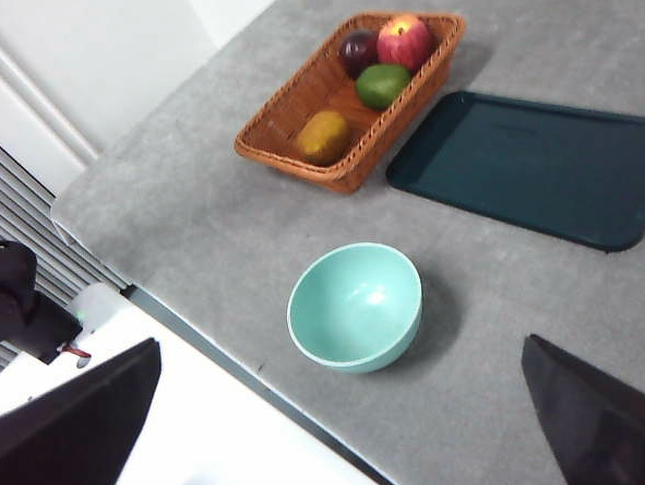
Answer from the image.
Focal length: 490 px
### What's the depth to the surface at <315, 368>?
I'd say 455 millimeters.

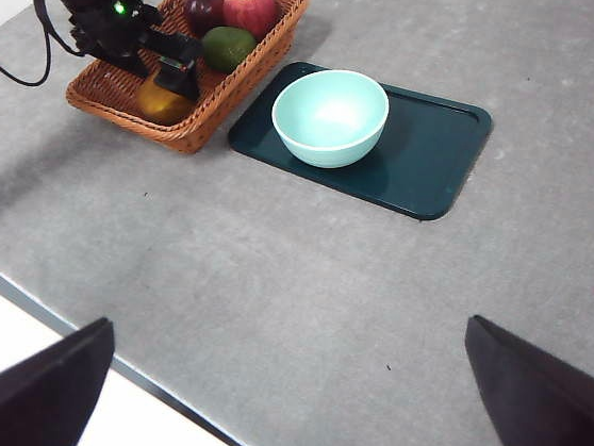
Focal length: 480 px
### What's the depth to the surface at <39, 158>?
I'd say 593 millimeters.

